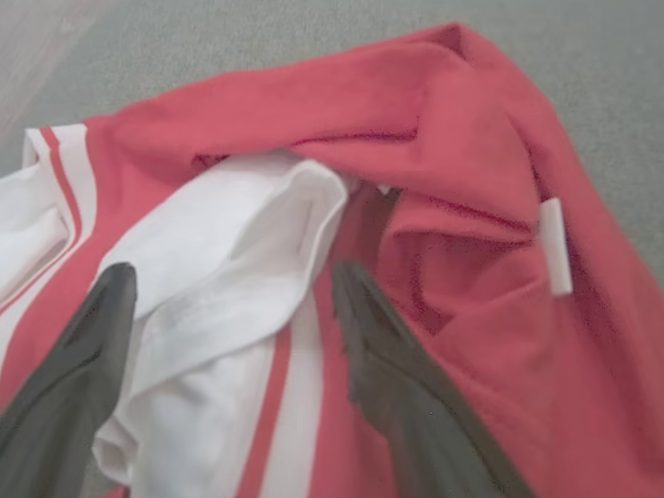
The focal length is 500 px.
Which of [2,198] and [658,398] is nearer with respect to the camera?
[658,398]

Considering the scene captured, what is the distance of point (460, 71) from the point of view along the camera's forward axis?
0.468 ft

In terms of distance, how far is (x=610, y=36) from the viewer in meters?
0.253

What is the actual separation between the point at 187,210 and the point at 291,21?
0.162 metres

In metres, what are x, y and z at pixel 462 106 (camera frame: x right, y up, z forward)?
(0.032, 0.037, 0.134)

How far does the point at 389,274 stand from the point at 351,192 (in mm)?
23

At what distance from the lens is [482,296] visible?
4.66 inches

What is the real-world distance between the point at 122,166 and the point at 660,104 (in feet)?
0.699

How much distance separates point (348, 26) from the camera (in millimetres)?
243

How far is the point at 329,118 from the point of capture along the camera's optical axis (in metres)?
0.135

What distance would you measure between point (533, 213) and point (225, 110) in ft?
0.271

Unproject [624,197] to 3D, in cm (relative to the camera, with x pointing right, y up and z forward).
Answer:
(9.9, 1.8, 19.2)

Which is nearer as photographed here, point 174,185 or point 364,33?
point 174,185

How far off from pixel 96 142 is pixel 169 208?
0.039 meters

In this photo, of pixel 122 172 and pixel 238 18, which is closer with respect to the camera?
pixel 122 172

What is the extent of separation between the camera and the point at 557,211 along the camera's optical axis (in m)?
0.129

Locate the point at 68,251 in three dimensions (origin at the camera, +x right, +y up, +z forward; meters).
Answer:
(-0.076, -0.001, 0.133)

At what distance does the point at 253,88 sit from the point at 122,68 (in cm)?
12.2

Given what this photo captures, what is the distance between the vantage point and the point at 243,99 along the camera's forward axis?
14.0 centimetres

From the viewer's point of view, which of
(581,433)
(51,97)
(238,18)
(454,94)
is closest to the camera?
(581,433)

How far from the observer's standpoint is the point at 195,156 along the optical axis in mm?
132

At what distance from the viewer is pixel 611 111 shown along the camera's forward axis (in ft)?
0.718

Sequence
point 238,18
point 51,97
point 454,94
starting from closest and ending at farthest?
point 454,94 → point 51,97 → point 238,18
